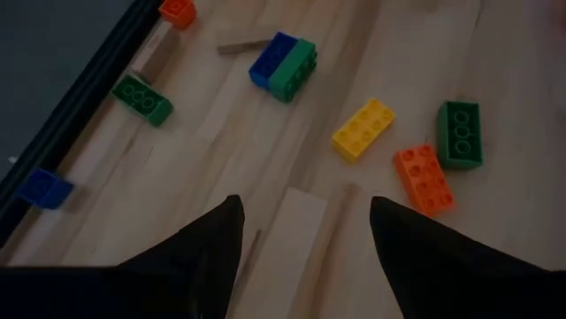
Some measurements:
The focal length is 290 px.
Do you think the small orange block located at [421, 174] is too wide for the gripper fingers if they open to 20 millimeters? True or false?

True.

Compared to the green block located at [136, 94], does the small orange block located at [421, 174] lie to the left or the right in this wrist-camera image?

Right.

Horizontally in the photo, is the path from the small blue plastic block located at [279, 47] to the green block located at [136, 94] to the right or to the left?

Left.

